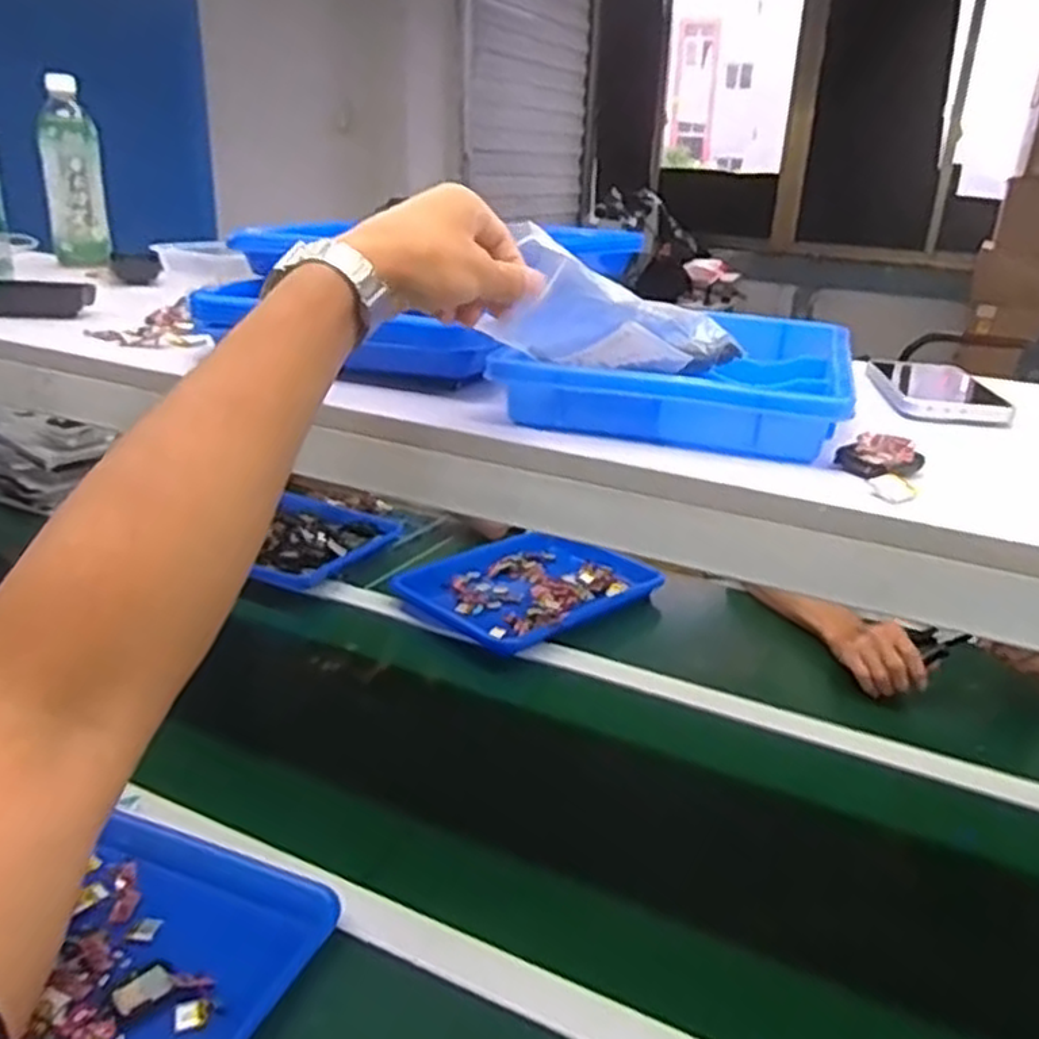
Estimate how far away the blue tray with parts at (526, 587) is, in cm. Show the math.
Opposite edges: (389, 587), (664, 578)
Physical size ≈ 37.6 cm
Size in pixels = √((664 - 389)² + (587 - 578)²) = 275 px
Focal length ≈ 870 px
Depth = focal length · physical size / size in pixels = 870 · 37.6 / 275 = 119.0 cm
